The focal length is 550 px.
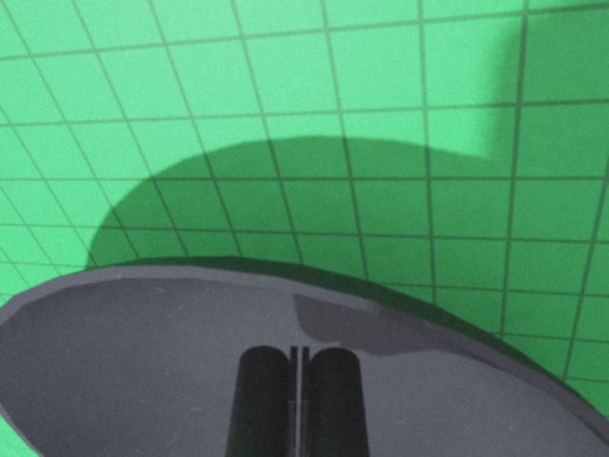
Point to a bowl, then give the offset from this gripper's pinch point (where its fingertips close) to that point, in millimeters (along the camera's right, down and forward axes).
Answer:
(195, 333), offset (-31, -6, 30)

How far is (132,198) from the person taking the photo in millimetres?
136

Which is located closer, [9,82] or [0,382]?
[9,82]

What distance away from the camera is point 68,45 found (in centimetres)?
11.0

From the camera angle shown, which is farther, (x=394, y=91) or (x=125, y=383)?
(x=125, y=383)

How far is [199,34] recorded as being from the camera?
101mm

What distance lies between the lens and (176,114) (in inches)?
4.52

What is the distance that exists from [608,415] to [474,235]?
0.241 ft

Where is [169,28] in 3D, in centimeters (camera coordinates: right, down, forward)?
(-2.5, -3.7, 10.2)

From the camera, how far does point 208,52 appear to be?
10.3 centimetres

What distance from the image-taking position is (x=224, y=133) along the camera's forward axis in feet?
0.38

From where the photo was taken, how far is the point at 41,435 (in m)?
0.18

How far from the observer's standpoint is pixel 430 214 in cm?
11.6

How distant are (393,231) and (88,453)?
0.14m

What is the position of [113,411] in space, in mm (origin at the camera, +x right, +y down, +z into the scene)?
(-65, 63, 187)

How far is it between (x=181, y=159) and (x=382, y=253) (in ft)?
0.17

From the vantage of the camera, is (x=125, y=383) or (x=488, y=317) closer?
(x=488, y=317)

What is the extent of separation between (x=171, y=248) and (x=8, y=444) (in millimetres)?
218
